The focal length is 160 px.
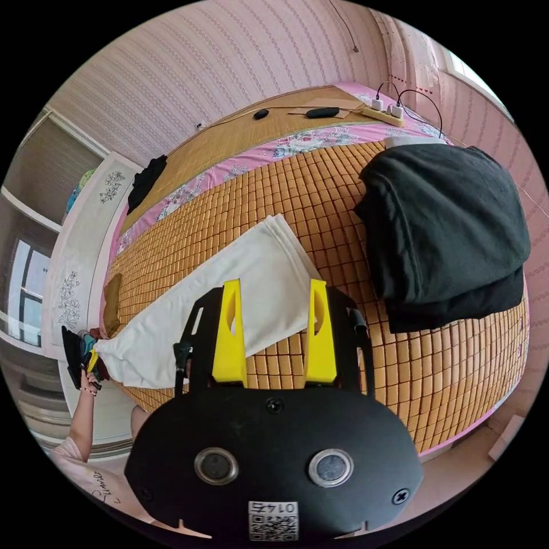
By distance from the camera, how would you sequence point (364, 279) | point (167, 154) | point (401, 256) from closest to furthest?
point (401, 256)
point (364, 279)
point (167, 154)

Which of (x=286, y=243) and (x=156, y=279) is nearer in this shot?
(x=286, y=243)

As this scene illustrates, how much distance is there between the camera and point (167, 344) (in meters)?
0.355

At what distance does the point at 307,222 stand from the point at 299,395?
32.1cm

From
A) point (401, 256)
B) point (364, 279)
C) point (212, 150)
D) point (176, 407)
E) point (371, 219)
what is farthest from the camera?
point (212, 150)

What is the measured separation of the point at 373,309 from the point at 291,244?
18.9 cm

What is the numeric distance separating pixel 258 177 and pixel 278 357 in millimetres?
463

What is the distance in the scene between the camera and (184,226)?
475 millimetres

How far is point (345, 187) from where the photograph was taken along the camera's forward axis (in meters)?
0.305

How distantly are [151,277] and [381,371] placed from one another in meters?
0.696

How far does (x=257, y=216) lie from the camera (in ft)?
1.203

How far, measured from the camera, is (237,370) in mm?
61

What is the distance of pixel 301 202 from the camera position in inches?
13.33

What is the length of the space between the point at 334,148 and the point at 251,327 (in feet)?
1.691

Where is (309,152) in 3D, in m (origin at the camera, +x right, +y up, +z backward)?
(0.098, 0.379, -0.376)

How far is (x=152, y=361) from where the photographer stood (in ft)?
1.173

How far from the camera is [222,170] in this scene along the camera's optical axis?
1.637ft

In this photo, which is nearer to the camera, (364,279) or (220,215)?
(364,279)

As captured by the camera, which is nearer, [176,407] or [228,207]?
[176,407]

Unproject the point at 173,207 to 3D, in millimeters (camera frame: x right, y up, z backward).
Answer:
(-435, 313, -559)

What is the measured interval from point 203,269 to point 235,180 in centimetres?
30.9

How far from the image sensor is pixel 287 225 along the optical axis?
0.328 meters

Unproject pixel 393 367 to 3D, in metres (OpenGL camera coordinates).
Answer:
(0.188, -0.137, -0.194)
